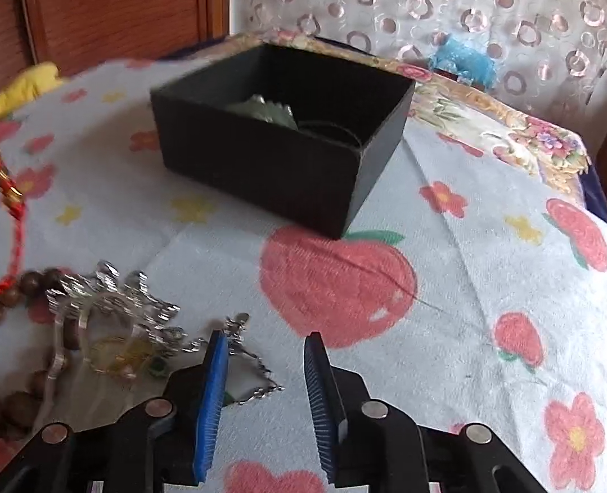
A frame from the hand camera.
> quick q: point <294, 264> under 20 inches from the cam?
Yes
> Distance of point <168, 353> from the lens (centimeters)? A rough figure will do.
13 centimeters
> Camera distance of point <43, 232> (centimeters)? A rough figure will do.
17 centimeters
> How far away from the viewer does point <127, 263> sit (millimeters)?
161 millimeters
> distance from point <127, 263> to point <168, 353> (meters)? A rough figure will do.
0.06 meters
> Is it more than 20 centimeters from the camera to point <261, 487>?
No
